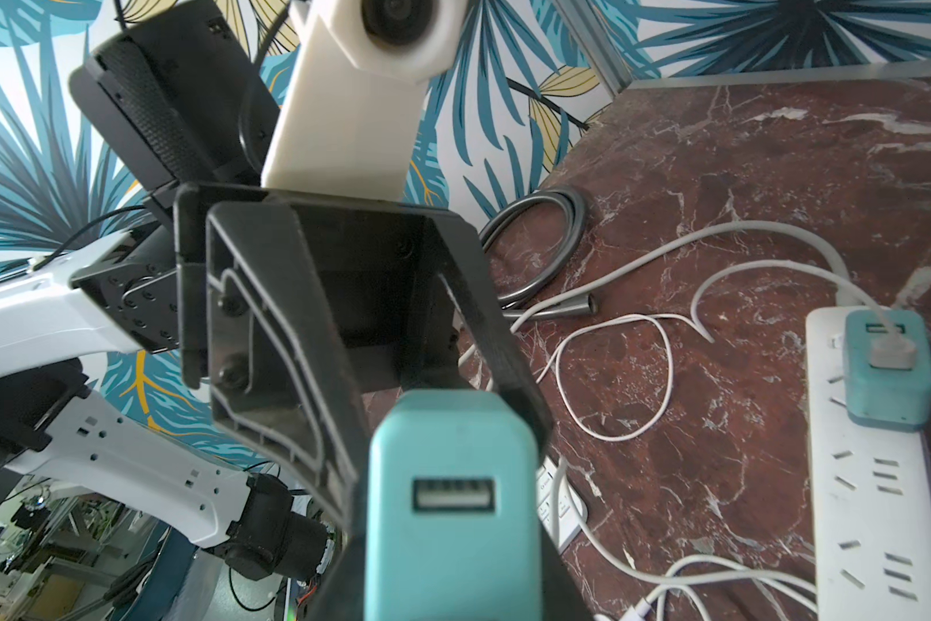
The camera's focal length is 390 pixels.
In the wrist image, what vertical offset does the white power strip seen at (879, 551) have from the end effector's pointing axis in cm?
9.4 cm down

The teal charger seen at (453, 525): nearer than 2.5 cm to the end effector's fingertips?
no

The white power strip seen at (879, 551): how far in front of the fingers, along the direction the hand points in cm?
4.9 cm

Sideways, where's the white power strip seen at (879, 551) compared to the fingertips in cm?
20.0 cm to the right

